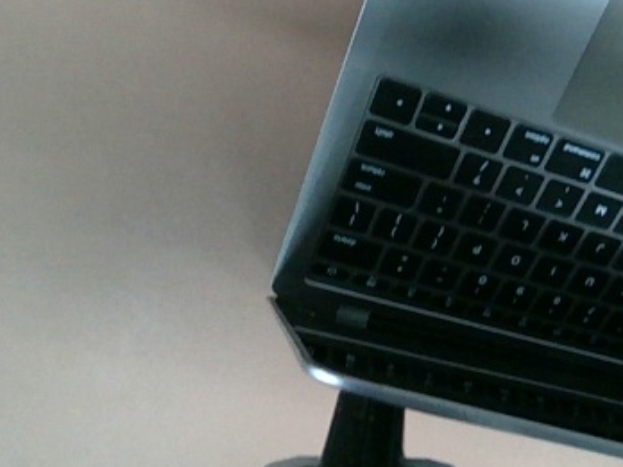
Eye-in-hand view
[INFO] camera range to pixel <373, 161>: 28.1 centimeters
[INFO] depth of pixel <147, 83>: 27.6 centimeters
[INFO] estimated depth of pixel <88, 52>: 27.1 centimeters
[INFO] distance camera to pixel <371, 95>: 26.4 centimeters
